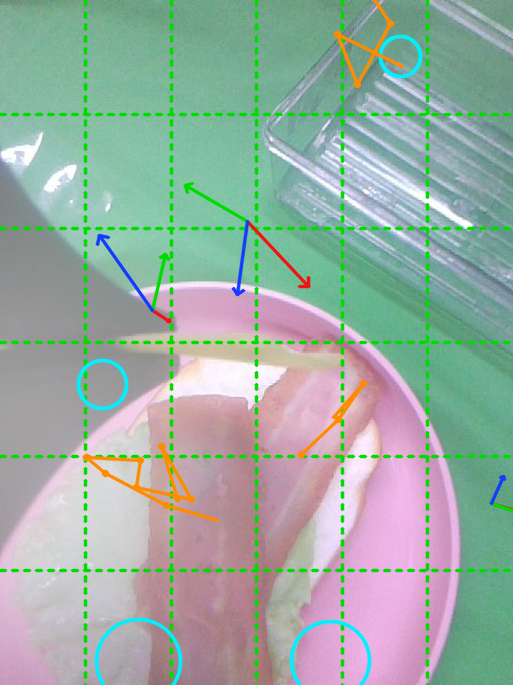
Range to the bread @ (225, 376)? The bread @ (225, 376) sits about 10.9 inches away.
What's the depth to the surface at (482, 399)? I'd estimate 12.3 inches.
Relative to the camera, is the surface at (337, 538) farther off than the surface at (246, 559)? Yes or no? Yes.
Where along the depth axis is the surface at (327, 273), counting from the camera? It's about 12.9 inches away.
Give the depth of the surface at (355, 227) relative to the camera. The surface at (355, 227) sits about 13.1 inches away.
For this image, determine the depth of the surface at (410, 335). The surface at (410, 335) sits about 12.6 inches away.
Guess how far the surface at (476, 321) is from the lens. The surface at (476, 321) sits about 12.7 inches away.
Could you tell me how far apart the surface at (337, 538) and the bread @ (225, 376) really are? I'd say 3.2 inches.
